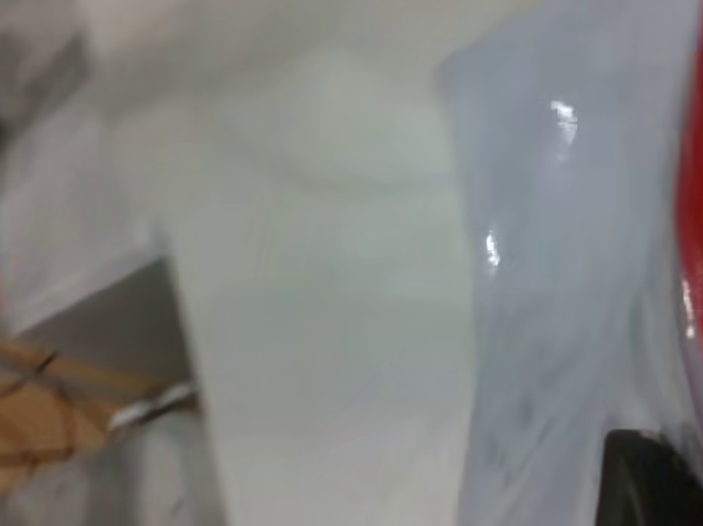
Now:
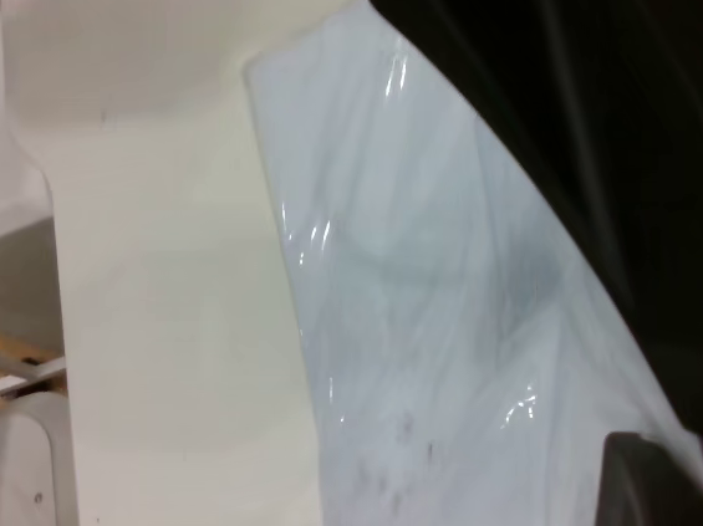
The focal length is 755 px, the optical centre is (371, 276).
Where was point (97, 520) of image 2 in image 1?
[240, 500]
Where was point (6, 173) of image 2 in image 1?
[118, 220]
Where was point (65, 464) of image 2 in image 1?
[198, 474]
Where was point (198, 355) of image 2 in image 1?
[309, 350]
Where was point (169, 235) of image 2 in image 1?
[273, 250]
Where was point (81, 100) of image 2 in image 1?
[186, 143]
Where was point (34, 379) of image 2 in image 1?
[157, 409]
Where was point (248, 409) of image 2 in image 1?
[357, 392]
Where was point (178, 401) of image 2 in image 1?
[297, 391]
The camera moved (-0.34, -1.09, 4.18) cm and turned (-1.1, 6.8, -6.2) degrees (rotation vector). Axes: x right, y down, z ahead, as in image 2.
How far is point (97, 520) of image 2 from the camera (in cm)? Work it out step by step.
Match in image 1: (240, 500)
Lens distortion: small
With the camera's turn undone = (240, 500) rotated by (1.1, -6.8, 6.2) degrees = (123, 470)
Disparity in y = 470 - 520 = -50 px
Pixels from centre = 470 - 276 = 194 px
Depth = (focal length · move down - pixels from centre · move ahead) / disparity = (755 · (-1.09) - 194 · 4.18) / (-50) = (-822.95 - 810.92) / (-50) = -1633.87 / (-50) = 32.7 cm
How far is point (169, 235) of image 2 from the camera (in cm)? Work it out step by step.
Match in image 1: (273, 250)
Lens distortion: small
With the camera's turn undone = (273, 250) rotated by (1.1, -6.8, 6.2) degrees = (184, 219)
Disparity in y = 219 - 235 = -16 px
Pixels from centre = 219 - 276 = -57 px
Depth = (focal length · move down - pixels from centre · move ahead) / disparity = (755 · (-1.09) - (-57) · 4.18) / (-16) = (-822.95 - (-238.26)) / (-16) = -584.69 / (-16) = 36.5 cm
